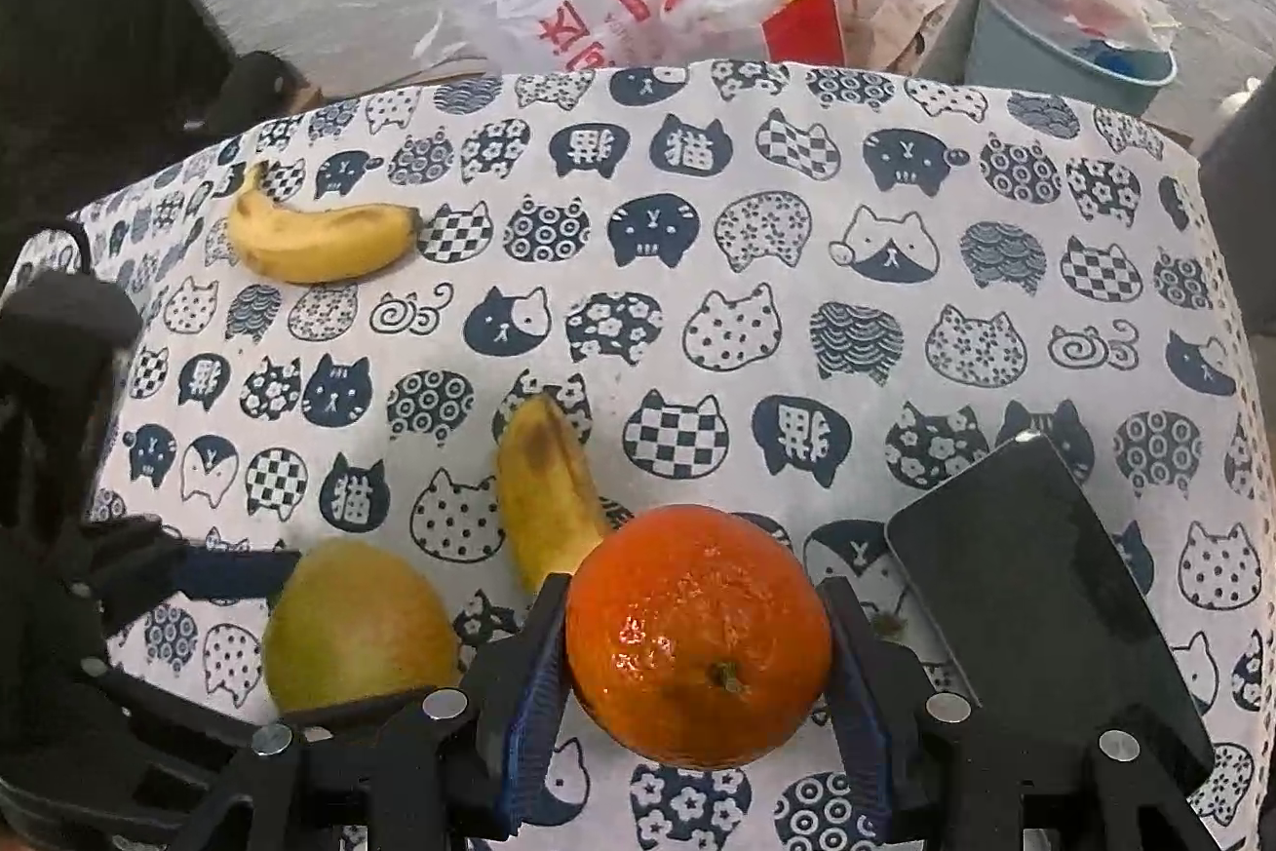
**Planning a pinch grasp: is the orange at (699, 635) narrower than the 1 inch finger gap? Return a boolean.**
False

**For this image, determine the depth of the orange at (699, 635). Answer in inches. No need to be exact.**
3 inches.

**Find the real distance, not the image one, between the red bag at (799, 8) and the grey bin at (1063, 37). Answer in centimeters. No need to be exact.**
27 centimeters.

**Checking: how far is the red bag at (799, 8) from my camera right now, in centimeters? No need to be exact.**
47 centimeters.

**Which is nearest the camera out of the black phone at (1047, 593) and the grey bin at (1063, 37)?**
The black phone.

